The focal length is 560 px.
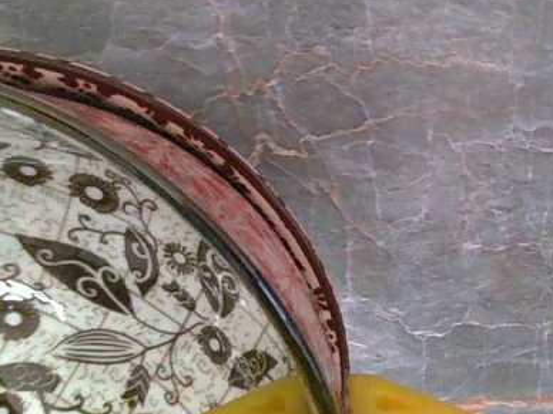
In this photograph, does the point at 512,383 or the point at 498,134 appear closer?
the point at 498,134

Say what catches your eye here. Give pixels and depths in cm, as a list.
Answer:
- brown-white leaf-patterned bowl [46, 269]: 12.8 cm

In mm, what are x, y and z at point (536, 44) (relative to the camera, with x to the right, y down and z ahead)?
(69, -43, 139)

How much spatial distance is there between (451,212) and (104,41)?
0.104m

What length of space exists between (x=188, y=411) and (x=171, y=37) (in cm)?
9.1

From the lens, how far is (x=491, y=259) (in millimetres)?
160

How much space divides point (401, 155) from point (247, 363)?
0.070m

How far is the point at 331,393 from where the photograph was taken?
72mm

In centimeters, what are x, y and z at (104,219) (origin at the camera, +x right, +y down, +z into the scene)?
(-3.5, 0.3, 11.9)

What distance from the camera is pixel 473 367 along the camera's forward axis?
0.172m

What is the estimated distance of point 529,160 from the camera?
15.0 cm

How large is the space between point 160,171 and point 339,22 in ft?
0.287

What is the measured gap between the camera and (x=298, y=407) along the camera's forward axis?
0.258ft

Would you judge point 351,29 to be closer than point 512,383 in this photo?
Yes

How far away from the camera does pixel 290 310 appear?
70 mm

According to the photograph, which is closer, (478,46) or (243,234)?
(243,234)

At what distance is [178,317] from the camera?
12.5 centimetres

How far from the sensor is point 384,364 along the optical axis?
173mm
